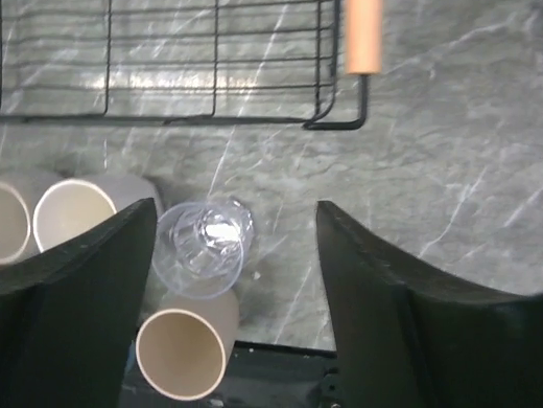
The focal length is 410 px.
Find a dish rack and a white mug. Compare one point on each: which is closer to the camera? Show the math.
Dish rack: at (53, 16), depth ≈ 46.0 cm
White mug: at (76, 204), depth ≈ 36.3 cm
Compare the depths: 36.3 < 46.0
Closer to the camera: white mug
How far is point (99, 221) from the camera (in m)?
0.38
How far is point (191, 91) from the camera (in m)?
0.43
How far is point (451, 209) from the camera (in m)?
0.39
